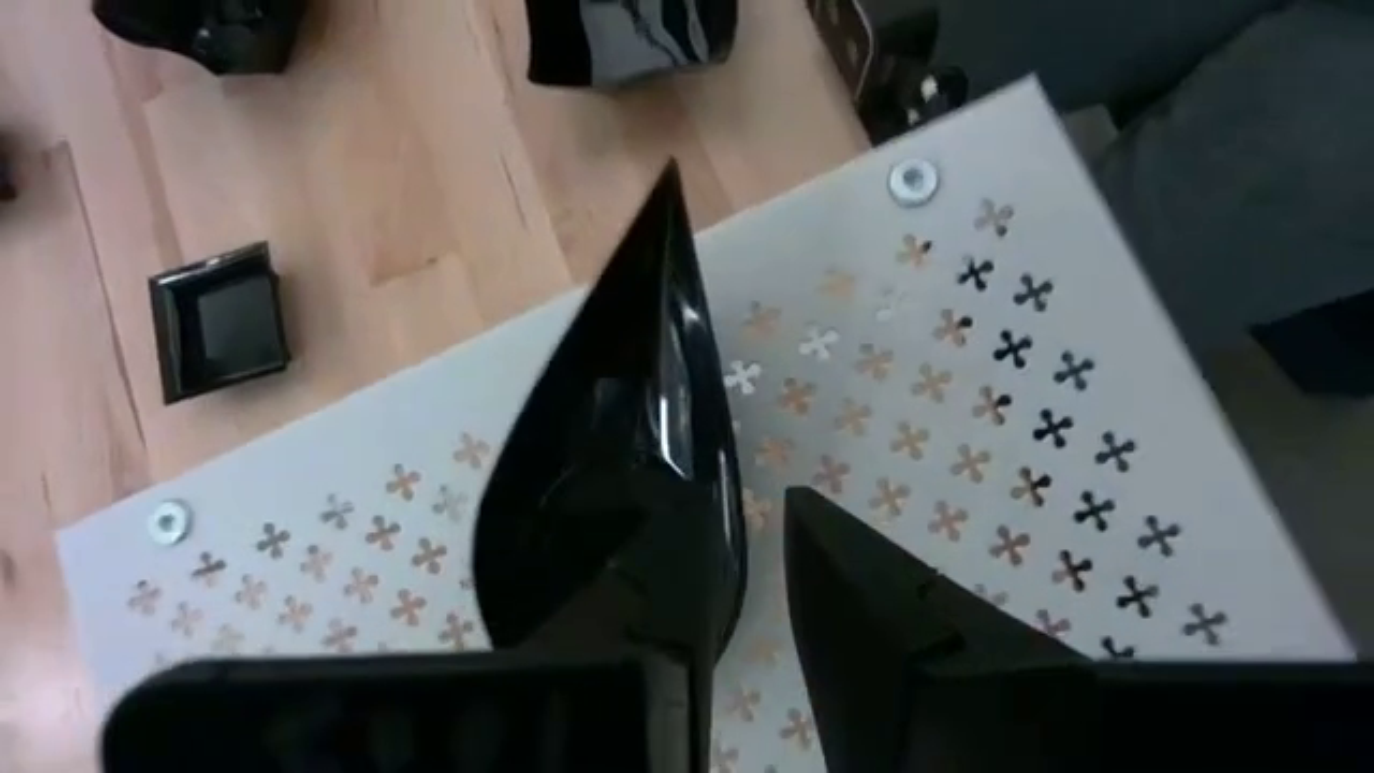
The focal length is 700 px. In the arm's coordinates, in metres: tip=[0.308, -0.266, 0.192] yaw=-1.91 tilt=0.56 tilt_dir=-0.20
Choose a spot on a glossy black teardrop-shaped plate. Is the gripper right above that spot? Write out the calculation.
Glossy black teardrop-shaped plate: at (612, 430)
Going straight down, the gripper lands at: (758, 518)
Offset right in the picture ≈ -0.025 m
Offset up in the picture ≈ 0.014 m
Picture right, in the arm's axes = (cos(yaw), sin(yaw)) = (cos(-1.91), sin(-1.91)) = (-0.333, -0.943)
Picture up, in the arm's axes = (-sin(yaw), cos(yaw)) = (0.943, -0.333)
Move = offset right × picture right + offset up × picture up = -0.025 × (-0.333, -0.943) + 0.014 × (0.943, -0.333) = (0.022, 0.019) m
Goal = tip + move = (0.308, -0.266) + (0.022, 0.019) = (0.330, -0.247) m
Length of the move = √(0.022² + 0.019²) = 0.029 m
Lined up (within 0.02 m)? 0.029 ≥ 0.02, so no
